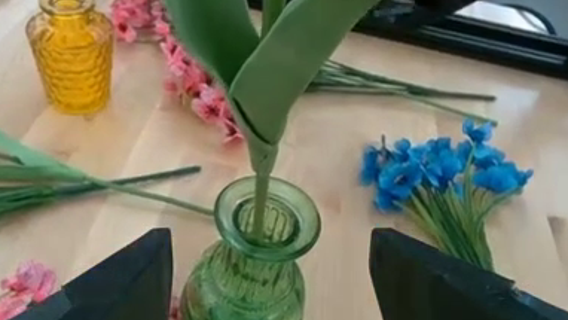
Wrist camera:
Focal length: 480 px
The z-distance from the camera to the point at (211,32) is 4.1 in.
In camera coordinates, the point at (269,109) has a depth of 4.7 in.
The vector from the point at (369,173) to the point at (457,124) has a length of 6.1 in.
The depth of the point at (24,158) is 14.4 in.
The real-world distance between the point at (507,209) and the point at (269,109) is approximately 16.0 in.
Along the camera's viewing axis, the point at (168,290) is 3.9 in out.
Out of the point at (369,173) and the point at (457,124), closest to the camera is the point at (369,173).
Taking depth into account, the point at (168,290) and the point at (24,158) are 12.8 in apart.
